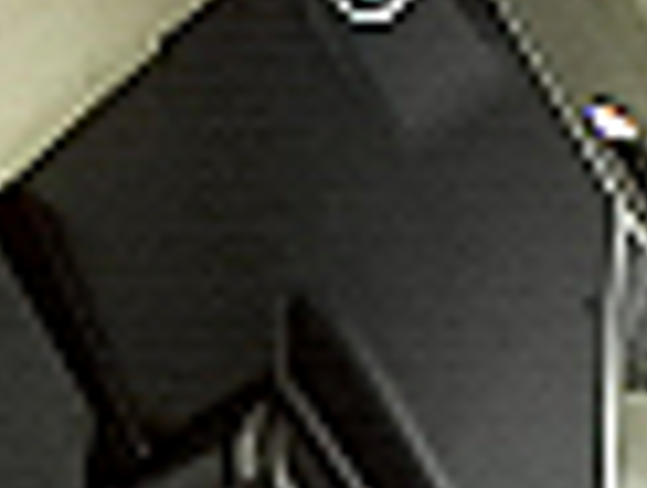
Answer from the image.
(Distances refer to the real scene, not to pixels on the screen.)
<question>Measure how far the spot at pixel (281, 79) and the spot at pixel (471, 37) are from each other.</question>
<answer>12.8 cm</answer>
<question>What is the Euclidean distance between the spot at pixel (599, 143) and the spot at pixel (387, 5)?</question>
<answer>14.9 cm</answer>
<question>Say the depth of the spot at pixel (312, 270).</question>
<answer>63.0 cm</answer>
<question>Tell me the distance from the camera to the spot at pixel (387, 100).</question>
<answer>59.3 cm</answer>
